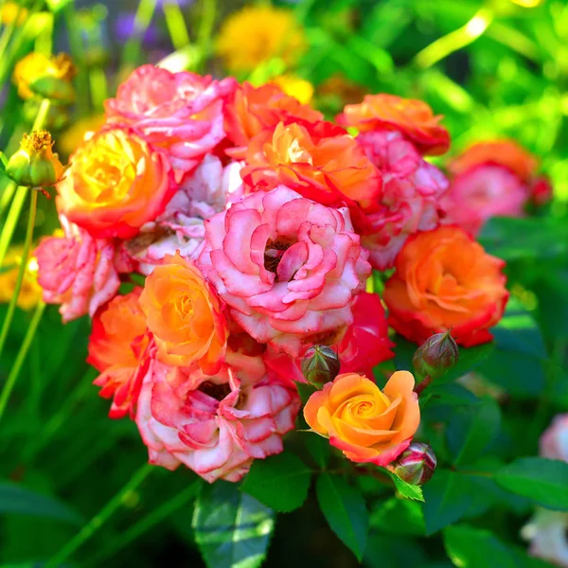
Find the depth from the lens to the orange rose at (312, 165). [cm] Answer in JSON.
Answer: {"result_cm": 41}
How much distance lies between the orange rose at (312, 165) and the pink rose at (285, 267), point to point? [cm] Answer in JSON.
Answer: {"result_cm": 5}
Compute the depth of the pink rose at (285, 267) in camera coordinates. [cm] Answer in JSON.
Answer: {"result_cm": 39}
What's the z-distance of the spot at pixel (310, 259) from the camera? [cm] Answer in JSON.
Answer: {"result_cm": 38}
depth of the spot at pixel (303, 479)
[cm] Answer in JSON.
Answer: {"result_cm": 43}
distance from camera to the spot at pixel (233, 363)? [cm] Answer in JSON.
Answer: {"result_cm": 40}
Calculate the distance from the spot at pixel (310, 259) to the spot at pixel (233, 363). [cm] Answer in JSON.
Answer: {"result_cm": 5}
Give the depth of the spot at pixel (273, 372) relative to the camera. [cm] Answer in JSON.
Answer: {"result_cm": 41}
